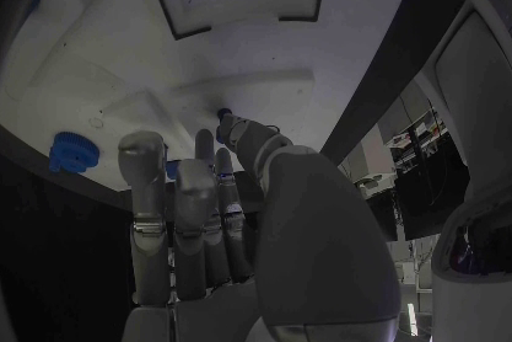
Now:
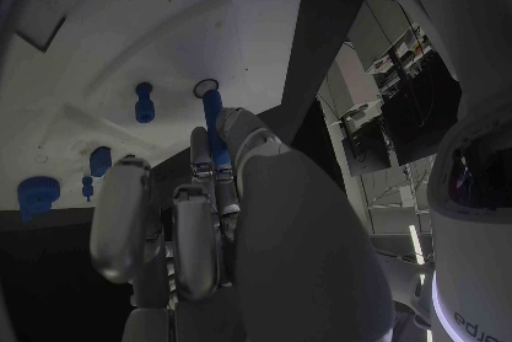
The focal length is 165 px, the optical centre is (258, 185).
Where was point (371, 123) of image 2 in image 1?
[382, 194]
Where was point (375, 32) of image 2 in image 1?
[398, 109]
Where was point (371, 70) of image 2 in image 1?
[389, 144]
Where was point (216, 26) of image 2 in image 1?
[297, 91]
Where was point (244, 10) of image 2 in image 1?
[319, 86]
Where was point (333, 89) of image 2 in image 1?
[351, 156]
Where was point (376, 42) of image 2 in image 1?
[398, 120]
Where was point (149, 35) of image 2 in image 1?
[249, 76]
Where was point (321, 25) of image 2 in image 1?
[364, 109]
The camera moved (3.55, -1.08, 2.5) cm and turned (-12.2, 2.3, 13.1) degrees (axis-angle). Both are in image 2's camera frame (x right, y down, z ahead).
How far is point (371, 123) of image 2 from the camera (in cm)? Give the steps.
In image 1: (382, 194)
Lens distortion: too large to triangulate
Estimated depth ≈ 119.7 cm
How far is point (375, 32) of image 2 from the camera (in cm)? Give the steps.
In image 1: (398, 109)
Lens distortion: too large to triangulate
Estimated depth ≈ 61.1 cm
